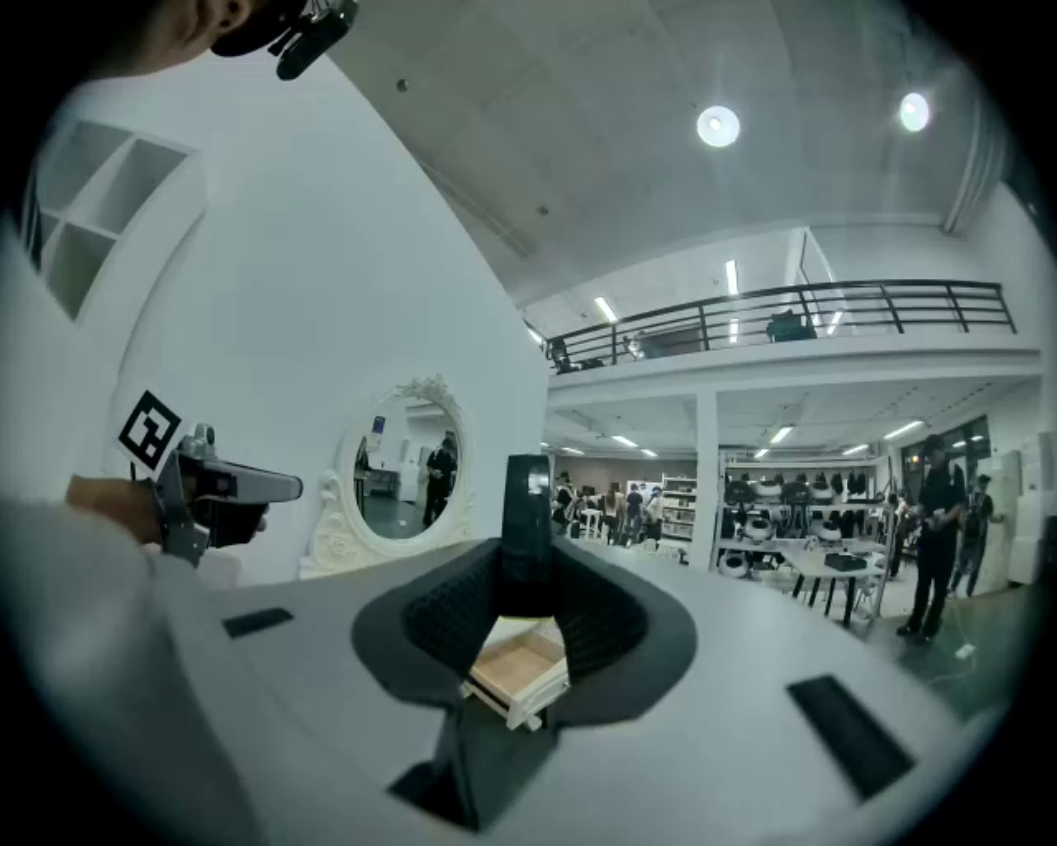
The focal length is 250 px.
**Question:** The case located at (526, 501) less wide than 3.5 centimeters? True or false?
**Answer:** true

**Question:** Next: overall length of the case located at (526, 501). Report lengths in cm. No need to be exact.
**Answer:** 6 centimeters

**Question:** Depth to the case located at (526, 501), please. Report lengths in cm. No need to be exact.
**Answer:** 11 centimeters

